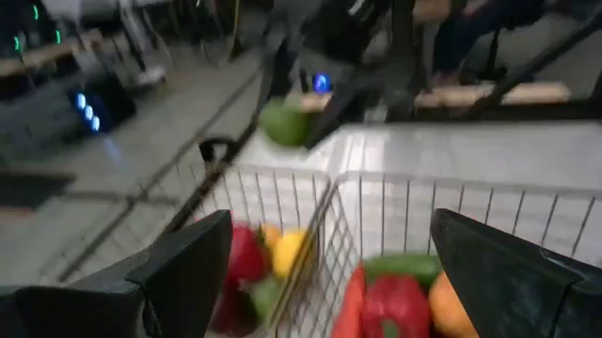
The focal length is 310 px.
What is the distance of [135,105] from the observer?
383.6 cm

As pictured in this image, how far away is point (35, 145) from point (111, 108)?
2.532 feet

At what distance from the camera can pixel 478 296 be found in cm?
8.2

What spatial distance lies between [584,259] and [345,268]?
29.6 cm

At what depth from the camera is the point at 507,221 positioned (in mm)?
440

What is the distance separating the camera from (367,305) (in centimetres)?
31.7

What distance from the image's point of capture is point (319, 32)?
10.85 inches

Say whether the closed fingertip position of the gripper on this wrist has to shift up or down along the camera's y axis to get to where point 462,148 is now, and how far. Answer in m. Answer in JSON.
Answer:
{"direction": "up", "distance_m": 0.065}

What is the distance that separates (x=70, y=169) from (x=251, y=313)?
3.148 meters

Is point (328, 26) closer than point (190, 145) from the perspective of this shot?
Yes

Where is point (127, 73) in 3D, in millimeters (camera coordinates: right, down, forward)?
(-2671, -1493, 4576)

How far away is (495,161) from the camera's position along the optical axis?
550 mm

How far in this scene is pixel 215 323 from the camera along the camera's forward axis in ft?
1.107

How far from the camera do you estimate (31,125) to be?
114.27 inches

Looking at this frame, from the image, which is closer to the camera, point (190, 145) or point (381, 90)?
point (381, 90)

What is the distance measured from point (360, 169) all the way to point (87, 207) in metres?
2.347

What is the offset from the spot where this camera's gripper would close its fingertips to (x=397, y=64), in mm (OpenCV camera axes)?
(65, -106, 135)

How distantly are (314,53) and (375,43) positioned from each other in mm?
56

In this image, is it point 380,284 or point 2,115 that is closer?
point 380,284

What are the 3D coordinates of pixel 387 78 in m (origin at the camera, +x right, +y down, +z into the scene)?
(0.069, -0.078, 0.252)

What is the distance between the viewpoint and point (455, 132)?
64.2 cm

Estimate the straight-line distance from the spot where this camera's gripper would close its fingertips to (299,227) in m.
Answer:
0.398

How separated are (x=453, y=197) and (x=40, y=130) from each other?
3795 millimetres

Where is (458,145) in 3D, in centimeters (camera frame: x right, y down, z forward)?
(30.8, -5.2, 60.4)

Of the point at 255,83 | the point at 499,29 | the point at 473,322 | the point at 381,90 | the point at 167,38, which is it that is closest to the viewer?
the point at 473,322

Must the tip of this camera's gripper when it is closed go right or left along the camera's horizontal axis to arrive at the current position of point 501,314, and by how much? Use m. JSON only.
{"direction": "right", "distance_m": 0.038}

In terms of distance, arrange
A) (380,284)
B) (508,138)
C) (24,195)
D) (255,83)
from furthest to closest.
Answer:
(255,83)
(24,195)
(508,138)
(380,284)
